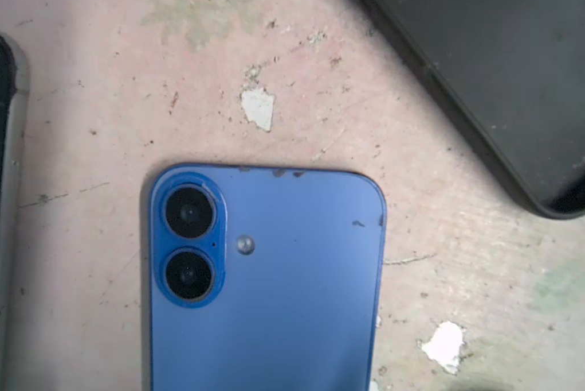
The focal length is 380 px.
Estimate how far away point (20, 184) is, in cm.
12.4
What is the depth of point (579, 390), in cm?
13.0
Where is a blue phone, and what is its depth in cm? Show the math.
Position in the image: (265, 242)
Endpoints: (150, 349), (372, 349)
Size in pixels = 372 - 150 = 222 px
Physical size ≈ 7.0 cm
Depth = focal length × physical size / size in pixels = 380 × 7.0 / 222 = 12.0 cm
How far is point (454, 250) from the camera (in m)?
0.123
